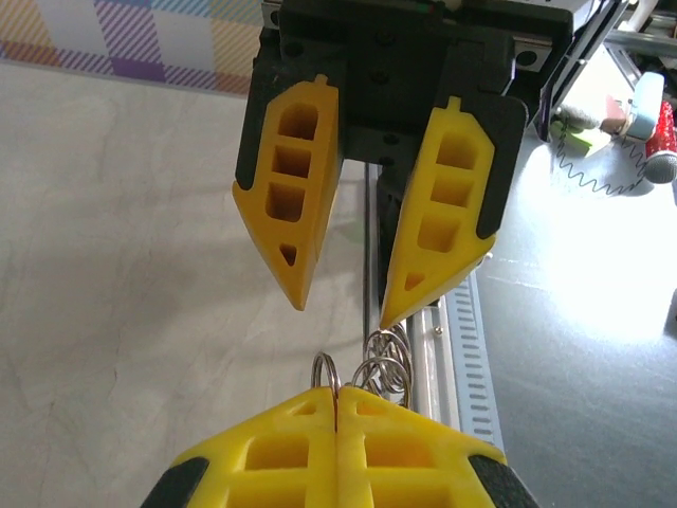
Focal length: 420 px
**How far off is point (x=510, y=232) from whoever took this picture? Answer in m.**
approx. 0.561 m

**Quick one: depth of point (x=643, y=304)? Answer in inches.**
approx. 20.5 in

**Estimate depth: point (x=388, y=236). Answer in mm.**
approx. 514 mm

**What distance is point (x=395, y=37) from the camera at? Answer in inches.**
approx. 4.8 in

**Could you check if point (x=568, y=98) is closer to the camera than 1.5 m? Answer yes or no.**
yes

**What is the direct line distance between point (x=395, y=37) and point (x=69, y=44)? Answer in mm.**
approx. 775 mm

